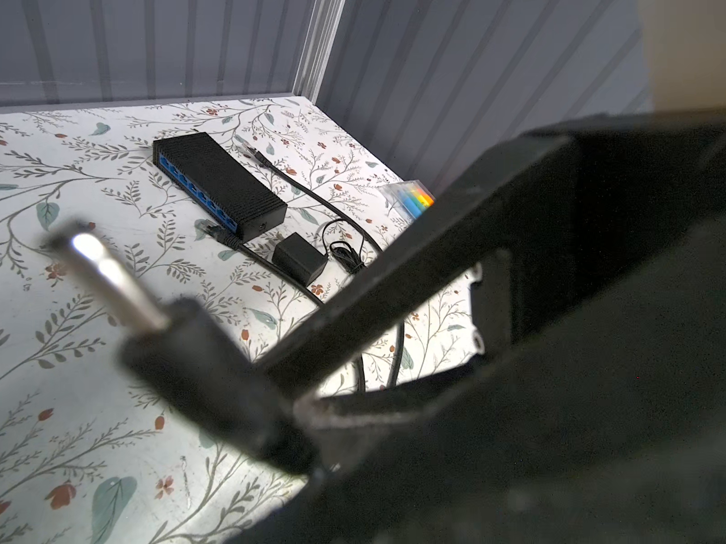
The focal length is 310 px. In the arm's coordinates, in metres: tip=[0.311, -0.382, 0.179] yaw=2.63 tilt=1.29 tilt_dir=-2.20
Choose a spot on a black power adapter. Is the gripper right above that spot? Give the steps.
Black power adapter: at (296, 257)
Where the gripper would land: (264, 535)
Offset right in the picture ≈ -0.020 m (as if seen from straight overhead; perspective puts the point's pixel right of the landing spot)
Offset up in the picture ≈ 0.209 m
Picture right, in the arm's axes = (cos(yaw), sin(yaw)) = (cos(2.63), sin(2.63)) = (-0.872, 0.490)
Picture up, in the arm's axes = (-sin(yaw), cos(yaw)) = (-0.490, -0.872)
Move = offset right × picture right + offset up × picture up = -0.020 × (-0.872, 0.490) + 0.209 × (-0.490, -0.872) = (-0.085, -0.192) m
Target = tip + move = (0.311, -0.382) + (-0.085, -0.192) = (0.226, -0.574) m
Distance to move = √((-0.085)² + (-0.192)²) = 0.210 m
Lined up (within 0.02 m)? 0.210 ≥ 0.02, so no
